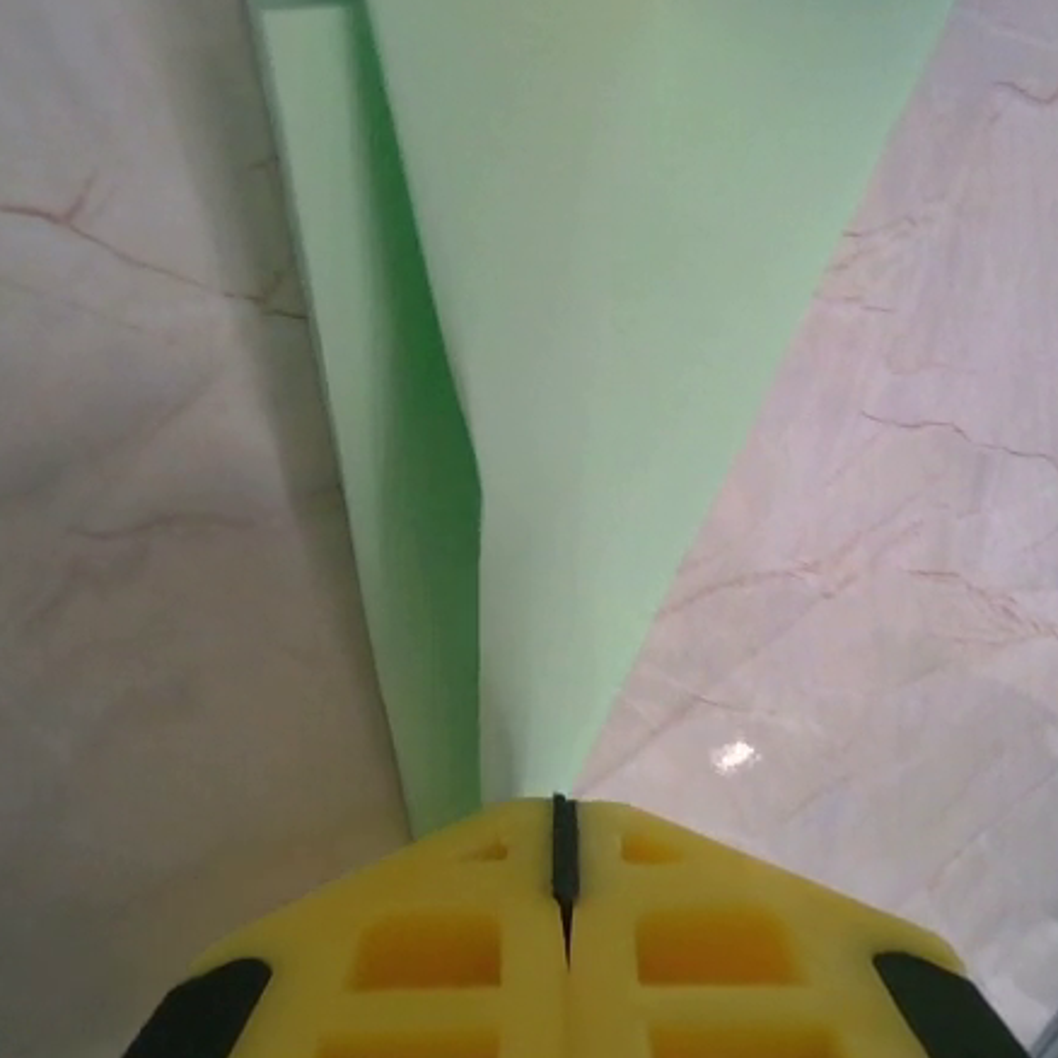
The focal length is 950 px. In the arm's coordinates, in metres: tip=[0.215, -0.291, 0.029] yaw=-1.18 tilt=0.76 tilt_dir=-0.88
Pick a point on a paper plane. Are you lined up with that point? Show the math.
Paper plane: pixel (621, 276)
Going straight down, the gripper lands at: (493, 806)
Gap right in the picture ~ 0.018 m
Gap up in the picture ~ 0.054 m
Picture right, in the arm's axes = (cos(yaw), sin(yaw)) = (cos(-1.18), sin(-1.18)) = (0.381, -0.925)
Picture up, in the arm's axes = (-sin(yaw), cos(yaw)) = (0.925, 0.381)
Move = gap right * picture right + gap up * picture up = 0.018 * (0.381, -0.925) + 0.054 * (0.925, 0.381) = (0.057, 0.004) m
Goal = tip + move = (0.215, -0.291) + (0.057, 0.004) = (0.272, -0.287) m
Length of the move = sqrt(0.057**2 + 0.004**2) = 0.057 m
Lined up (within 0.02 m)? 0.057 >= 0.02, so no
